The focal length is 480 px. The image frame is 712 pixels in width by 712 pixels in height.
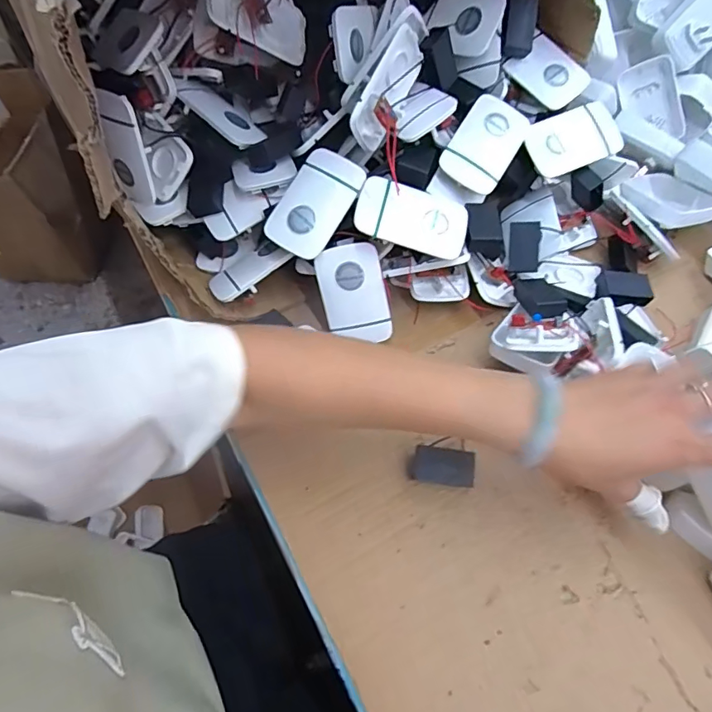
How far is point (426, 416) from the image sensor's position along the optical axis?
30.6 cm

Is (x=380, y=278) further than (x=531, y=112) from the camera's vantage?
No

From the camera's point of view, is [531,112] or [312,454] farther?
[531,112]

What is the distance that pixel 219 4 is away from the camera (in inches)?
15.94

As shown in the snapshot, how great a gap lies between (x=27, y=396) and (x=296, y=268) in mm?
282

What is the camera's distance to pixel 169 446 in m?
0.28

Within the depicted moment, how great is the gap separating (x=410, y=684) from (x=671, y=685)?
17.9 cm

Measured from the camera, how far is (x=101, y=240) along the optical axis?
1493 millimetres

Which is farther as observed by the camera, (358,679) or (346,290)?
(346,290)

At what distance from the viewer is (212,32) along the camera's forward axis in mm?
434

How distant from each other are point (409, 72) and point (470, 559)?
416 mm

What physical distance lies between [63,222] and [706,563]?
1641 millimetres

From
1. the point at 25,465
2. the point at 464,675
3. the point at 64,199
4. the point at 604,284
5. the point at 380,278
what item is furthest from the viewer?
the point at 64,199

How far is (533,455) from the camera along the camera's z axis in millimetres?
295

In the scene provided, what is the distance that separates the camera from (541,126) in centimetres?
47.7

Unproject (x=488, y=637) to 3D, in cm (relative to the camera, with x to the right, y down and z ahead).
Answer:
(9.5, 20.2, 34.5)

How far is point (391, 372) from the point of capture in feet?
1.01

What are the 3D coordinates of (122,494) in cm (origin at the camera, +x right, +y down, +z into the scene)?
(-14.0, 8.3, 28.9)

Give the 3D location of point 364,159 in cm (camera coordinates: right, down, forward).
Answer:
(0.9, -19.4, 47.5)

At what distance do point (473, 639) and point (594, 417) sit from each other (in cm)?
18.3

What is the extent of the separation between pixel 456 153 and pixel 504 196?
9.4 centimetres

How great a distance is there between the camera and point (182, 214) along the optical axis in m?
0.47

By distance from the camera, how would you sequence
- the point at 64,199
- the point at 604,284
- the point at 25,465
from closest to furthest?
1. the point at 25,465
2. the point at 604,284
3. the point at 64,199
